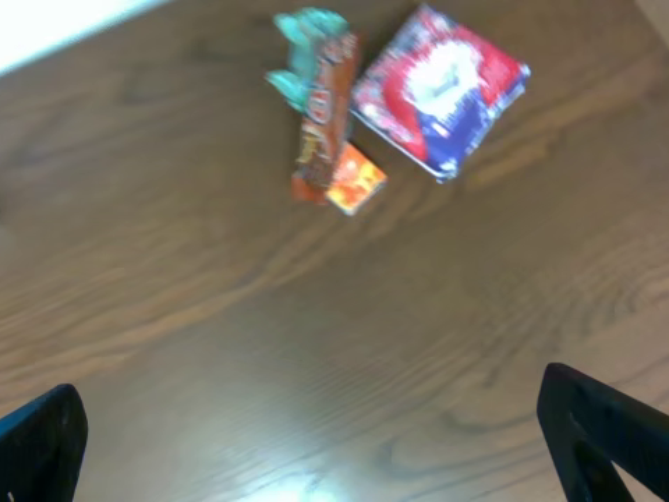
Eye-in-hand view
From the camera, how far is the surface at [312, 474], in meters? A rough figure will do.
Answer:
0.43 meters
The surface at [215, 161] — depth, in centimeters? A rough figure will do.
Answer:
47 centimeters
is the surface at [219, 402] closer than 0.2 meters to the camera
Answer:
nope
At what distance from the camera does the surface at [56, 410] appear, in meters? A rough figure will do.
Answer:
0.08 meters
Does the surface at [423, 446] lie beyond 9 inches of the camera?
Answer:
yep
